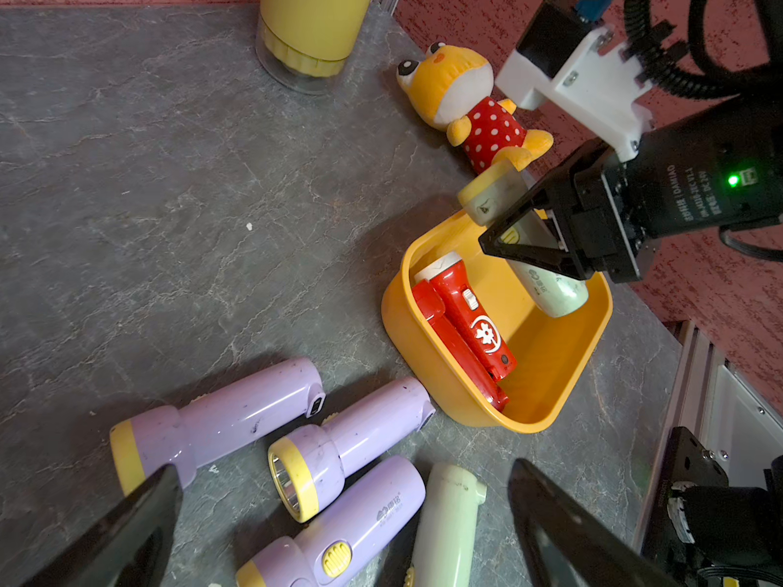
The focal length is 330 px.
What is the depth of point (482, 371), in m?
0.27
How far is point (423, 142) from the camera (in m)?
0.45
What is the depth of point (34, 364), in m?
0.20
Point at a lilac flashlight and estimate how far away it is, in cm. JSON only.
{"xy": [317, 455], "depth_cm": 19.4}
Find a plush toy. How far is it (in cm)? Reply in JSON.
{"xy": [448, 82], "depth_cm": 40.8}
